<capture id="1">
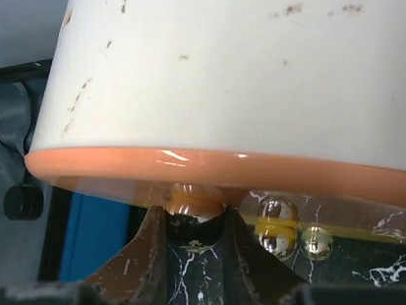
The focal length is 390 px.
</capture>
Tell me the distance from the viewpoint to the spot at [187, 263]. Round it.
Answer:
Roughly 0.38 m
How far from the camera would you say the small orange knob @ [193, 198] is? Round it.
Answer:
Roughly 0.12 m
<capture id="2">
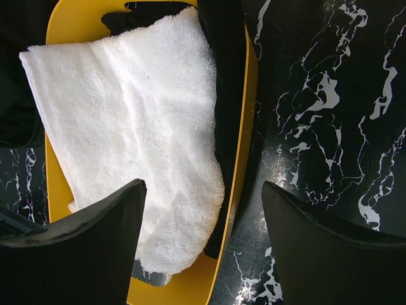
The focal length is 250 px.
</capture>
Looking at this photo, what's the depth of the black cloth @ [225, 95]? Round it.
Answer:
Roughly 0.18 m
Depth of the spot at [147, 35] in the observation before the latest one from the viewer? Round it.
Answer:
Roughly 0.10 m
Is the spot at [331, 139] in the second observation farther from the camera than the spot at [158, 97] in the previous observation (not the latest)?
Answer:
Yep
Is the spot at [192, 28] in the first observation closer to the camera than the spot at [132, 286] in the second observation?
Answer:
Yep
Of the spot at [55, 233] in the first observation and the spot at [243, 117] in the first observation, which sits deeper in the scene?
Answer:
The spot at [55, 233] in the first observation
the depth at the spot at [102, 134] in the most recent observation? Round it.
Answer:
Roughly 0.28 m
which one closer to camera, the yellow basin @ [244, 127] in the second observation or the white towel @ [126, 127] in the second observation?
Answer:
The yellow basin
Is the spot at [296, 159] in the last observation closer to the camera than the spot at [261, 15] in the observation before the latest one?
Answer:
Nope
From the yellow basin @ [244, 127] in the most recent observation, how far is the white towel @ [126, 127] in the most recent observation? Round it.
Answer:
Roughly 0.15 m
